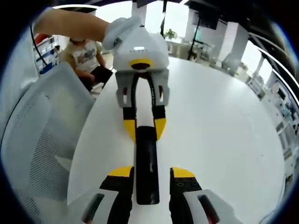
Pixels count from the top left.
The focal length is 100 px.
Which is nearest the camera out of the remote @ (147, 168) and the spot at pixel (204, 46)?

remote @ (147, 168)

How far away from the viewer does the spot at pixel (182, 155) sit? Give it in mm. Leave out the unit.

181

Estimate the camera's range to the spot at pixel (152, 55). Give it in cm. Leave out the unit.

8.4

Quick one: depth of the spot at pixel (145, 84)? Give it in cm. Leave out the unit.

31.8

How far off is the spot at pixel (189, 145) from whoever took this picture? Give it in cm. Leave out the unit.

19.5

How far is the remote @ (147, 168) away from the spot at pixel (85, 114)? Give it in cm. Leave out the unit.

25.0

